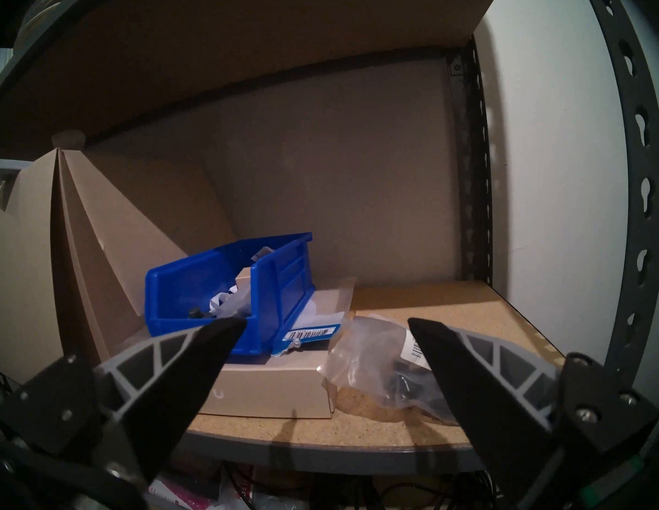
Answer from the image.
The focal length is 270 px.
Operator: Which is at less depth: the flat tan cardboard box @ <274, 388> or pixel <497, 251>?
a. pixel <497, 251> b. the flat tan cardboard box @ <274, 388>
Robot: b. the flat tan cardboard box @ <274, 388>
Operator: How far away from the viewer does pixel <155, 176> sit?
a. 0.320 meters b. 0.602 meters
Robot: a. 0.320 meters
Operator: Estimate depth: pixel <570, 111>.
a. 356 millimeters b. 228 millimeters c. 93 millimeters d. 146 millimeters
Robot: a. 356 millimeters
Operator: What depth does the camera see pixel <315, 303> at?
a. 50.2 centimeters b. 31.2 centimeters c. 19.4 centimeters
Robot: b. 31.2 centimeters
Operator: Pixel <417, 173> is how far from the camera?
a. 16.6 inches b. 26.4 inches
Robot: a. 16.6 inches
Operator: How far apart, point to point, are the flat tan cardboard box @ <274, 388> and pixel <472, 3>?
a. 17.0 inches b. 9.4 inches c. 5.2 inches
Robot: a. 17.0 inches
